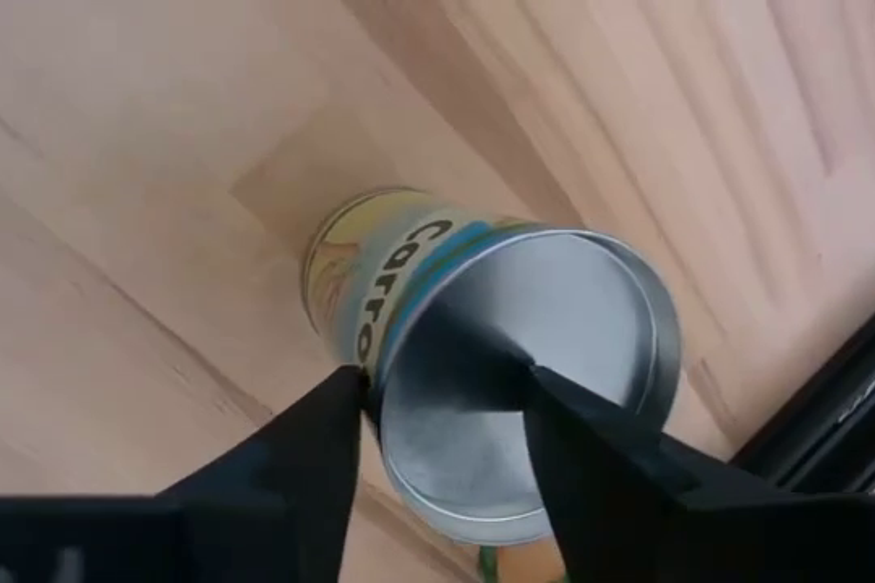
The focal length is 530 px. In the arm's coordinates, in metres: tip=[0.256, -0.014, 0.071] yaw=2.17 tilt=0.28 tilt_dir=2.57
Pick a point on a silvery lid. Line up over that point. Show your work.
Silvery lid: pixel (567, 321)
Where the gripper would land: (447, 385)
Error right in the image ≈ 0.024 m
Error up in the image ≈ 0.014 m
Image right, in the arm's axes = (cos(yaw), sin(yaw)) = (cos(2.17), sin(2.17)) = (-0.564, 0.826)
Image up, in the arm's axes = (-sin(yaw), cos(yaw)) = (-0.826, -0.564)
Move = error right × image right + error up × image up = 0.024 × (-0.564, 0.826) + 0.014 × (-0.826, -0.564) = (-0.025, 0.012) m
Target = tip + move = (0.256, -0.014) + (-0.025, 0.012) = (0.231, -0.002) m
Distance to move = √((-0.025)² + 0.012²) = 0.028 m
Lined up before moving (within 0.02 m)? 0.028 ≥ 0.02, so no
